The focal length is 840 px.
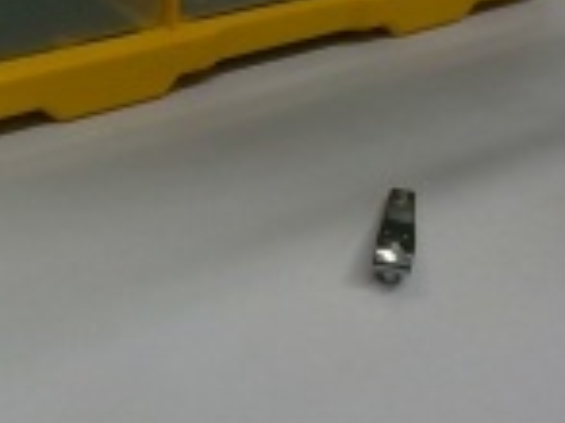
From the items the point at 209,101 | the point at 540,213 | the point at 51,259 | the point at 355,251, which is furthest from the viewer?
the point at 209,101

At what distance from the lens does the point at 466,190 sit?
323mm

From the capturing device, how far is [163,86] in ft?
1.183

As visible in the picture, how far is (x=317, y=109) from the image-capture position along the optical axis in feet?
1.204

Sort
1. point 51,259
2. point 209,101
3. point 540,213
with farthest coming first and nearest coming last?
point 209,101
point 540,213
point 51,259

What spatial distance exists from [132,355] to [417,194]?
13.4 cm

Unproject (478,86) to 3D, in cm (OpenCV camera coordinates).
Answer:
(8.7, -5.6, 40.2)

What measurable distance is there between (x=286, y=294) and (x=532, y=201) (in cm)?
11.3

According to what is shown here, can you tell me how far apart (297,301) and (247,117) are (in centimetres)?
12.2

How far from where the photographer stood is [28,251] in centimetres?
26.1

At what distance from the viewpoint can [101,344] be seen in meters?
0.228

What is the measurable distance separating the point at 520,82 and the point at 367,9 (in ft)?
0.262

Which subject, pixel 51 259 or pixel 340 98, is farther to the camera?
pixel 340 98

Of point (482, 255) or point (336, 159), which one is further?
point (336, 159)

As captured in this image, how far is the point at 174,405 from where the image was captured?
8.36 inches

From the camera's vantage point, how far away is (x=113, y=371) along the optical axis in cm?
22.0

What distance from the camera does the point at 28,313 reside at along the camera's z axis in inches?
9.29

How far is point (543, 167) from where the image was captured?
344 millimetres

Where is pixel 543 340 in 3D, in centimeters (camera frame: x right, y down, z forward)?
(7.5, 3.8, 25.3)

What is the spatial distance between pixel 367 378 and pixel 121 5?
194 millimetres

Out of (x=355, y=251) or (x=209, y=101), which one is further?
(x=209, y=101)

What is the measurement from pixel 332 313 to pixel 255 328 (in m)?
0.025

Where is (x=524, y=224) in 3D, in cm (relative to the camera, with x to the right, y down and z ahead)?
(8.3, 0.6, 30.6)
